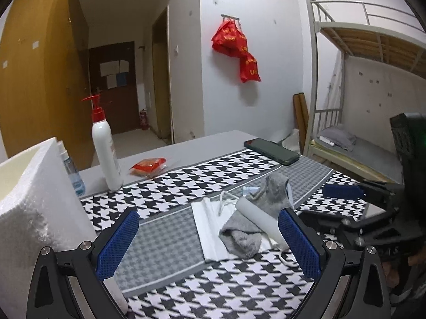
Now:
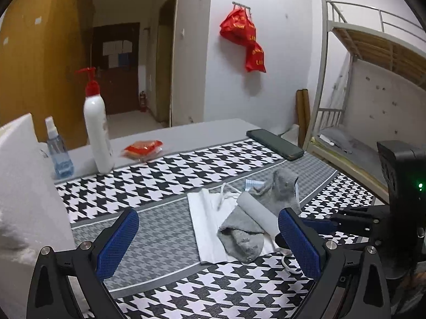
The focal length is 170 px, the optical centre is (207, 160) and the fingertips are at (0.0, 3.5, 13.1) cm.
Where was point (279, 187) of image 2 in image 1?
[272, 190]
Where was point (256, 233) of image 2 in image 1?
[254, 232]
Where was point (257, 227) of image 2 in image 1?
[254, 227]
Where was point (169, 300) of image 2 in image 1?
[179, 295]
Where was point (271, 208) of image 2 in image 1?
[266, 210]
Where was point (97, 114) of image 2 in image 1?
[104, 137]
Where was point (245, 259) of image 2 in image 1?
[244, 256]
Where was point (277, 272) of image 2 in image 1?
[275, 266]
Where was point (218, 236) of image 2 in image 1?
[220, 238]
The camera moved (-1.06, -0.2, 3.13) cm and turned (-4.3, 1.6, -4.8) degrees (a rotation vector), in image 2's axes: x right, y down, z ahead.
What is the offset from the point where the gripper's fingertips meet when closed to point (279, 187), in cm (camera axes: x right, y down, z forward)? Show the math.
In image 1: (272, 190)
Lens distortion: too large to triangulate
Depth ≈ 21.2 cm
Right of the camera ≈ 9.6 cm
Down from the camera ≈ 3.7 cm
Offset = (right, down, depth) − fingertips = (9.6, 3.7, 21.2) − (0.0, 3.5, 13.1) = (9.6, 0.2, 8.1) cm
Between the fingers? no
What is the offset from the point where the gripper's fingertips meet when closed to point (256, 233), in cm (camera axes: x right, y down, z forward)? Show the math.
In image 1: (254, 232)
Lens distortion: too large to triangulate
Depth ≈ 19.1 cm
Right of the camera ≈ 6.0 cm
Down from the camera ≈ 9.1 cm
Offset = (right, down, depth) − fingertips = (6.0, 9.1, 19.1) − (0.0, 3.5, 13.1) = (6.0, 5.6, 6.0) cm
Between the fingers? no
